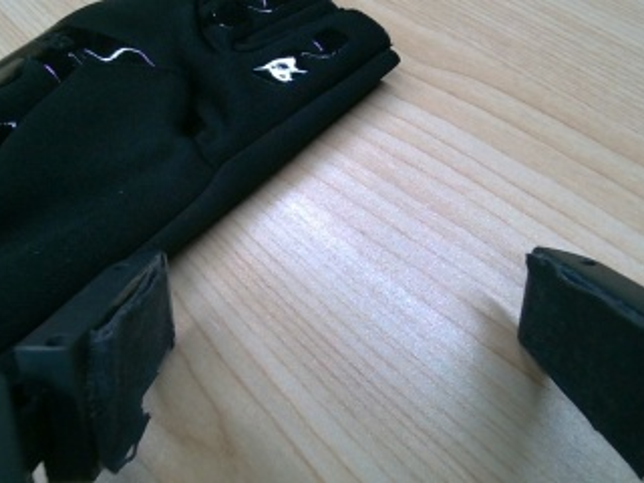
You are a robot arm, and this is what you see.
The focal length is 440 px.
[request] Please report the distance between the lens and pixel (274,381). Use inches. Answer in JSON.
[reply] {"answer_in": 4.0}
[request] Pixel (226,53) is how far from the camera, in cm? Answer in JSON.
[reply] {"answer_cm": 13.3}
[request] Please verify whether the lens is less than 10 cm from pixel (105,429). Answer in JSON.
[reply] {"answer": true}
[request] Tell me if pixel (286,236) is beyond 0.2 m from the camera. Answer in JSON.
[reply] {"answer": false}
